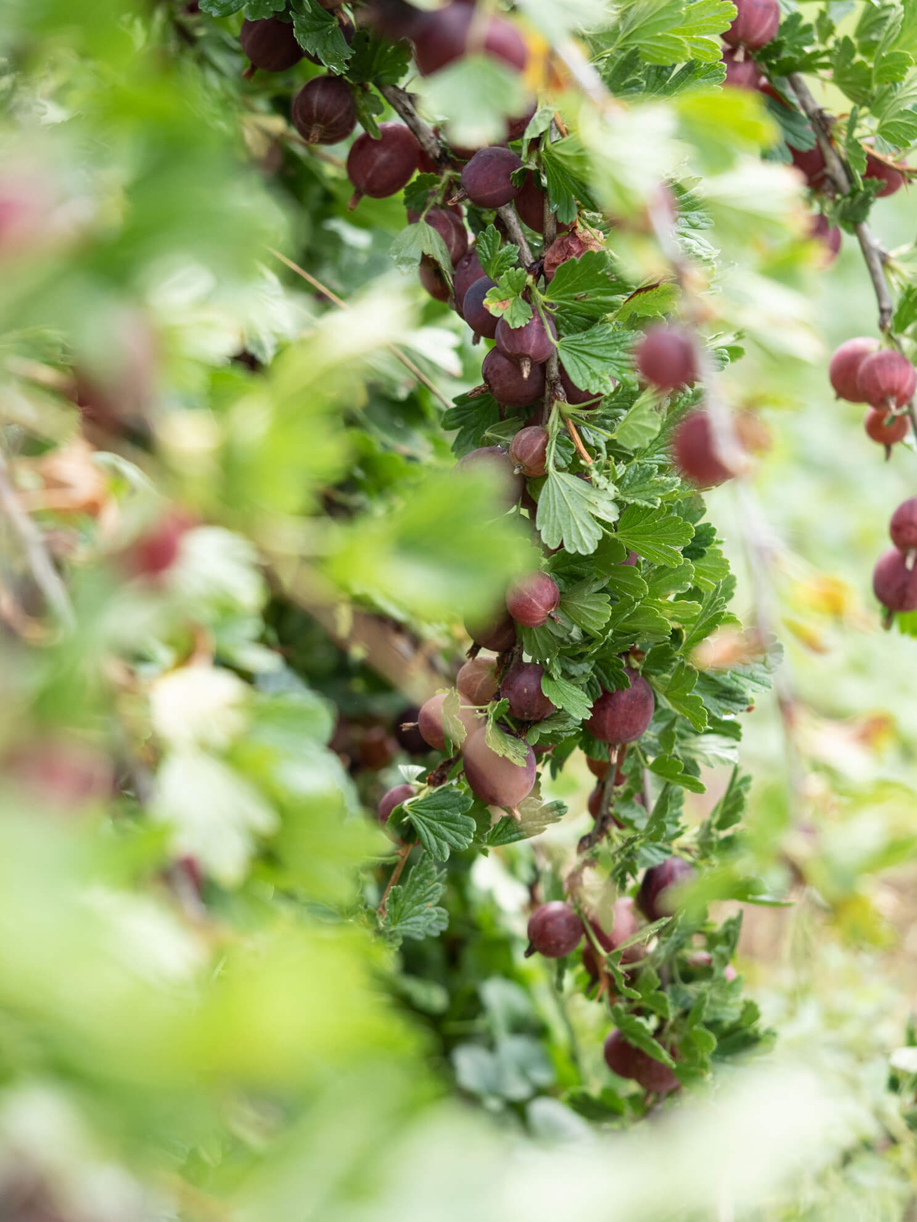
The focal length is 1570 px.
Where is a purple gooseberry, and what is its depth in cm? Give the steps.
Pixel: (496, 772)
Endpoints: (464, 748), (527, 796)
Size in pixels = sqrt((527 - 464)^2 + (796 - 748)^2) = 79 px
True size: about 2.2 cm
Distance = focal length * true size / size in pixels = 1570 * 2.2 / 79 = 43.7 cm
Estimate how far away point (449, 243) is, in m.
0.47
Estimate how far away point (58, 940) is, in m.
0.25
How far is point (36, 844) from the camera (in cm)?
26.1
